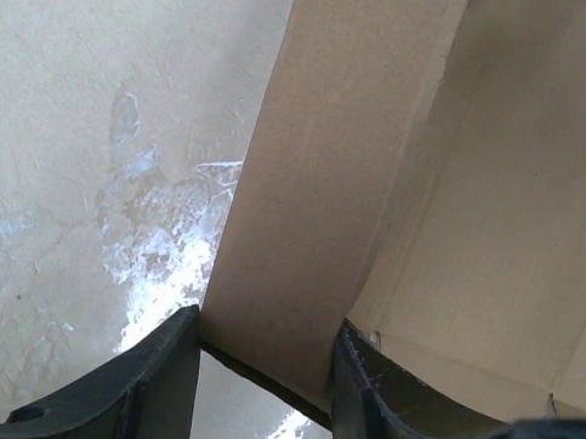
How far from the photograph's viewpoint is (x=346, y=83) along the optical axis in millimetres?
121

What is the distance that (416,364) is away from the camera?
0.22 meters

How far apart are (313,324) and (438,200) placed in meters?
0.12

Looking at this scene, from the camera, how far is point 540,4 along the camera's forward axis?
0.21 metres

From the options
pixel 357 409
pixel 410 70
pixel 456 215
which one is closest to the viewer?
pixel 357 409

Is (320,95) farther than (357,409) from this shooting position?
Yes

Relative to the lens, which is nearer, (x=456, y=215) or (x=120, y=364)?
(x=120, y=364)

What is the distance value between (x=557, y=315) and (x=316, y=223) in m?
0.15

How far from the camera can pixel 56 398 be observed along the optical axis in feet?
0.26

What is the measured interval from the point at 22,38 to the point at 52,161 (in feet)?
0.20

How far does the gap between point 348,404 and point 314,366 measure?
0.03 meters

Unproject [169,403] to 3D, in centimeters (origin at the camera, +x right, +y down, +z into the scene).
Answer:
(-2.7, 4.1, 10.2)

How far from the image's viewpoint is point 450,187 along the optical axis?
0.21 m

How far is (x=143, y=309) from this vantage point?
232 mm

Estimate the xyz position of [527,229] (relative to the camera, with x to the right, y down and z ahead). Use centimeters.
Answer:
(10.6, 0.5, 21.3)

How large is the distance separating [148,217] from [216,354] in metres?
0.11

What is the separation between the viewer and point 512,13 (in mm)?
214

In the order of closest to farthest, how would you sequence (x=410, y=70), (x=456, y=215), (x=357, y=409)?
1. (x=357, y=409)
2. (x=410, y=70)
3. (x=456, y=215)

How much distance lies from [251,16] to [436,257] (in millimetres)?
140

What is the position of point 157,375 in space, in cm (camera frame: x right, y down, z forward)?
(-2.7, 3.1, 9.3)

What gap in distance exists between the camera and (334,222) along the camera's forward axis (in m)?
0.12

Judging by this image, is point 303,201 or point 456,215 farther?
point 456,215

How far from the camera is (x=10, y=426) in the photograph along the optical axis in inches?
2.32
